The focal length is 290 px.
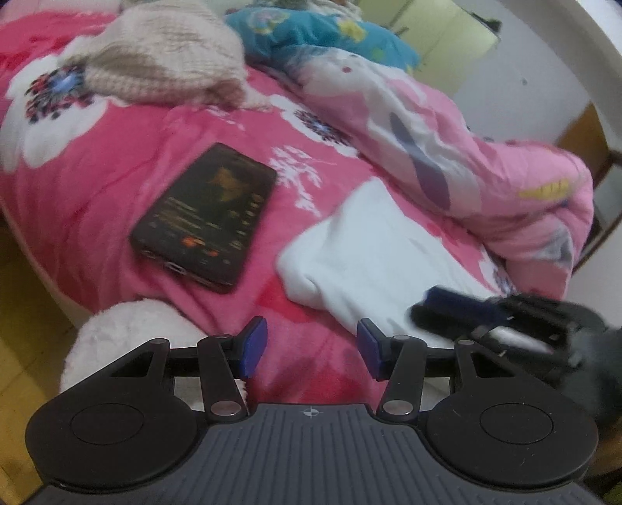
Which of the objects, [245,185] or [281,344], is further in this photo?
[245,185]

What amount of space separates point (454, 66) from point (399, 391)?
234.4 cm

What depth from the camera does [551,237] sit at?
0.557 meters

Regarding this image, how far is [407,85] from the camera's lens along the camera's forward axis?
514 millimetres

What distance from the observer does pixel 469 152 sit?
0.480m

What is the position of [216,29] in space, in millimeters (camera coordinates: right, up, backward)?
(-169, 398, -378)

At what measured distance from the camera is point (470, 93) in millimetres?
1875

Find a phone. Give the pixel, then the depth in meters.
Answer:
(205, 217), 0.183 meters

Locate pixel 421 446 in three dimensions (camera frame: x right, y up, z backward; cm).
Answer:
(2.3, -4.1, -4.9)

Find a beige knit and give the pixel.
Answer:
[163,58]

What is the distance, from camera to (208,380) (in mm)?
71

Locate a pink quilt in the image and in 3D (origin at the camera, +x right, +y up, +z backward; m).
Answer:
[466, 155], at (0.299, 0.192, -0.480)

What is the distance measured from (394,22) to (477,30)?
62.7 centimetres

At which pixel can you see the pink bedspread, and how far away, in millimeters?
(97,186), 159 millimeters

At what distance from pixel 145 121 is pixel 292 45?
0.578 meters

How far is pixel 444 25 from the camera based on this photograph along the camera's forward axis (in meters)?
1.424

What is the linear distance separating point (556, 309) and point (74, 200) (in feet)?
1.139

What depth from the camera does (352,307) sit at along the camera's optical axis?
0.562 feet

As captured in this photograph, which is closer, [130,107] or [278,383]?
[278,383]

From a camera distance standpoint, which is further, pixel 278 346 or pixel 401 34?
pixel 401 34

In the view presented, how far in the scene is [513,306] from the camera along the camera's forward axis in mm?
147
